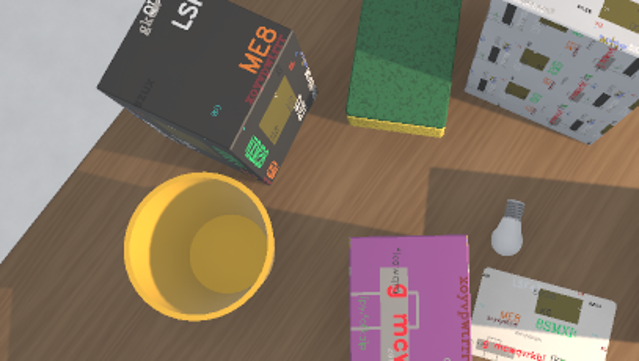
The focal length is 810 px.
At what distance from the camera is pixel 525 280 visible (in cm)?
49.6

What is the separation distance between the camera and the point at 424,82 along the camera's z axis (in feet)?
1.598

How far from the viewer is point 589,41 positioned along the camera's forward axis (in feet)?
1.147

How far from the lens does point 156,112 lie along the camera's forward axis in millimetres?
406

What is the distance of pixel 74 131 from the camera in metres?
1.275

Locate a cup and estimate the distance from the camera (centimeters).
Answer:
(198, 247), 51.6 centimeters

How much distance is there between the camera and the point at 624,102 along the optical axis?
0.402 m

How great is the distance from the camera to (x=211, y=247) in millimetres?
515

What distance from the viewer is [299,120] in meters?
0.510
